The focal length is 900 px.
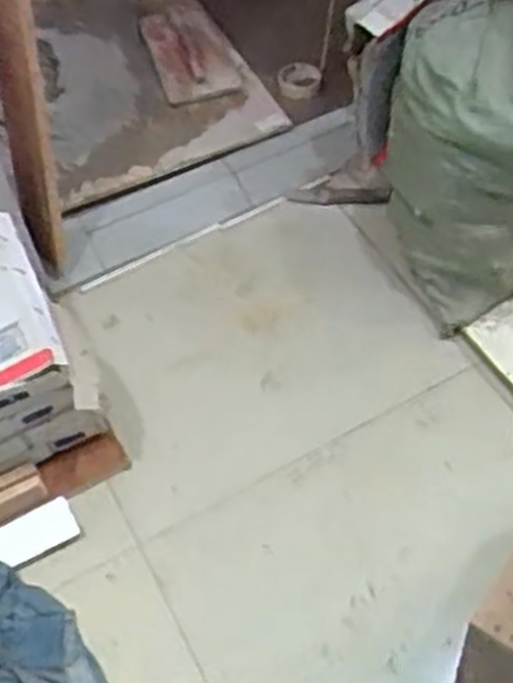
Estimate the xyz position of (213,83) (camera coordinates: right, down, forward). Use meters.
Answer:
(-0.088, -0.524, 1.815)

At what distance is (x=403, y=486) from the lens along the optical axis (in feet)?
4.394

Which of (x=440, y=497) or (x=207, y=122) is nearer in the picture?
(x=440, y=497)

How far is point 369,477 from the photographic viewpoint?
1355 mm

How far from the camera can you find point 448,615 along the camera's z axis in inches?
48.37

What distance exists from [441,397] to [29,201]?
765mm

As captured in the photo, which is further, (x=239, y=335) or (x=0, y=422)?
(x=239, y=335)

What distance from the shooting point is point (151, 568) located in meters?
1.295

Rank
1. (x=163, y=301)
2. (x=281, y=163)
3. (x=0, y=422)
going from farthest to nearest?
(x=281, y=163) → (x=163, y=301) → (x=0, y=422)

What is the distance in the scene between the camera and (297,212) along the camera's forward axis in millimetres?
1694

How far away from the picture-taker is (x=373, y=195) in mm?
1669

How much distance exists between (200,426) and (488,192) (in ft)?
1.896

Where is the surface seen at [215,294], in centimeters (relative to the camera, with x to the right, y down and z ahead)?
(-7.0, -8.1, 155.2)

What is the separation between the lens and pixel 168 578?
1280mm

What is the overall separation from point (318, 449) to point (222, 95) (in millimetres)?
796

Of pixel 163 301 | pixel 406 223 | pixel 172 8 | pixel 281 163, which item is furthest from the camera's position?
pixel 172 8

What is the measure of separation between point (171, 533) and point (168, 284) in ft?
1.496

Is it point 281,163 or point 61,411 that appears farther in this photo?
point 281,163

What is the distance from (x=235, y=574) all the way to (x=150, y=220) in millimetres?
696

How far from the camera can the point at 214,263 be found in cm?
158.9

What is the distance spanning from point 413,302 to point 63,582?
708 mm

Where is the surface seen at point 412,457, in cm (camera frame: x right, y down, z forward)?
(23.6, 17.6, 135.5)

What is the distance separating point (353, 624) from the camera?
4.047 feet
